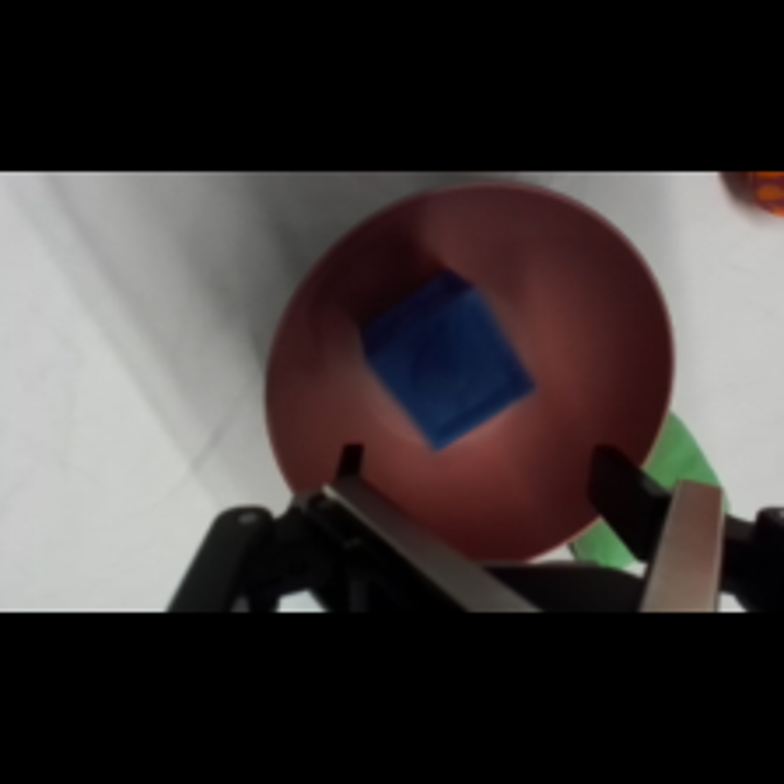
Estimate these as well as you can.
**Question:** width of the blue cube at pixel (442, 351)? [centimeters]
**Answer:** 5.2 cm

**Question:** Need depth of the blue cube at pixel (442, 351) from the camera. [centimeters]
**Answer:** 18.0 cm

